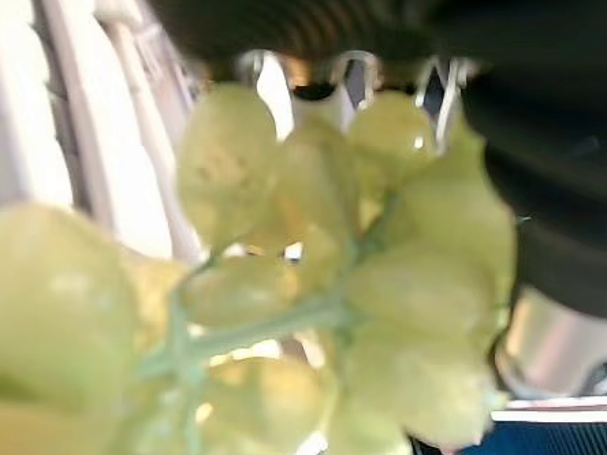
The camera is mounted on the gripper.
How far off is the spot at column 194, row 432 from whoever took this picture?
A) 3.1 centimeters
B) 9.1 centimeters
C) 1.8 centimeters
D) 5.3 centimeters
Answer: B)
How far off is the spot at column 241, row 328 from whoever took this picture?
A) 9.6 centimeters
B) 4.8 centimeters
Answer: A)
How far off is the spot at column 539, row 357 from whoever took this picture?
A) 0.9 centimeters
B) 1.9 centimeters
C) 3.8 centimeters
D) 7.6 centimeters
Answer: D)
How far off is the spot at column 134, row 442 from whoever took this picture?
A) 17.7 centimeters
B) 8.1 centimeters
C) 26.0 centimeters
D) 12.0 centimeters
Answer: B)
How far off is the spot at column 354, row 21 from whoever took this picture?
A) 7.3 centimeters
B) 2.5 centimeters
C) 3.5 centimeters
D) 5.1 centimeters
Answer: A)
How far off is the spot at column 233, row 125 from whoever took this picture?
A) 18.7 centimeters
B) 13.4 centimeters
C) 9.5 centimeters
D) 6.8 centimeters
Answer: C)
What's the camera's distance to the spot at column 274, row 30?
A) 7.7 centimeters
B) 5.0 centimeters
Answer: A)
